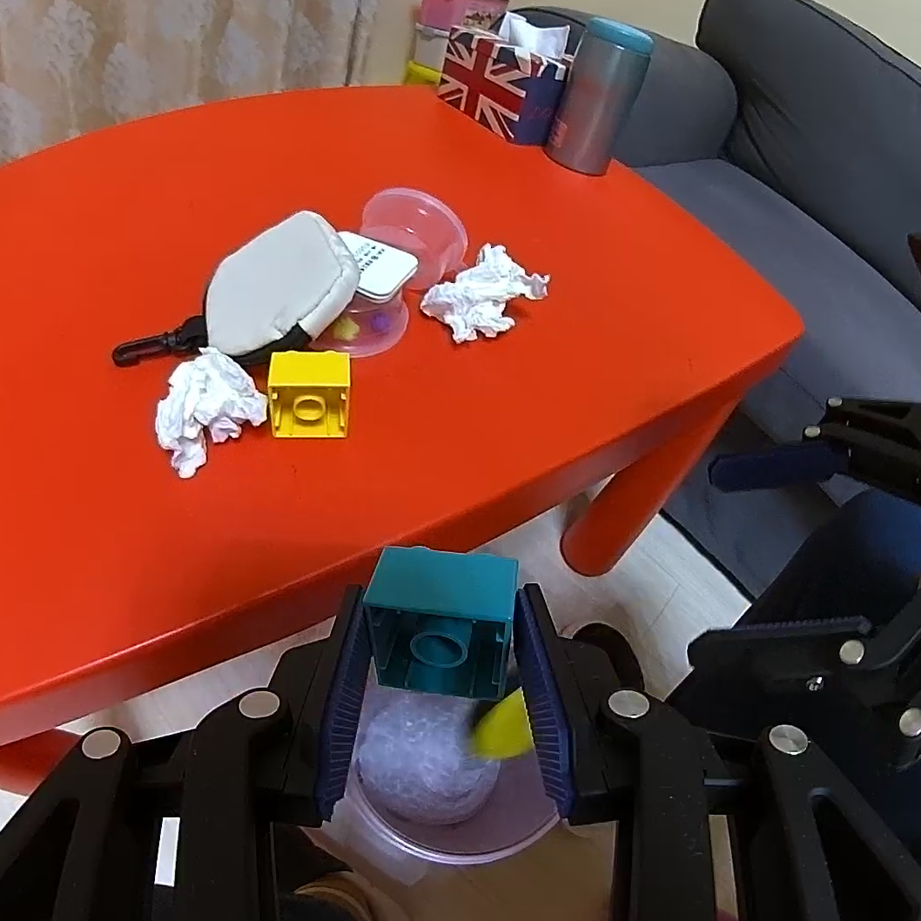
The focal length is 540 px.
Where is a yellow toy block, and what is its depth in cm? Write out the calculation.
Position in the image: (312, 402)
Opposite edges: (267, 395), (349, 395)
Size in pixels = 349 − 267 = 82 px
Physical size ≈ 3.2 cm
Depth = focal length × physical size ÷ size in pixels = 540 × 3.2 ÷ 82 = 21.1 cm
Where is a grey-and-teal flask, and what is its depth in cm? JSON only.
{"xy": [599, 96], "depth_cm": 38.4}
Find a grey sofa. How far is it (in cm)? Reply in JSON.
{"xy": [847, 171], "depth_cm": 64.4}
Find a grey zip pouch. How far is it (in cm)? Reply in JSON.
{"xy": [276, 284], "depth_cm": 21.9}
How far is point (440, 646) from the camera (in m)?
0.117
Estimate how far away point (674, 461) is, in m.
0.536
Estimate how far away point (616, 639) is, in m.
0.657
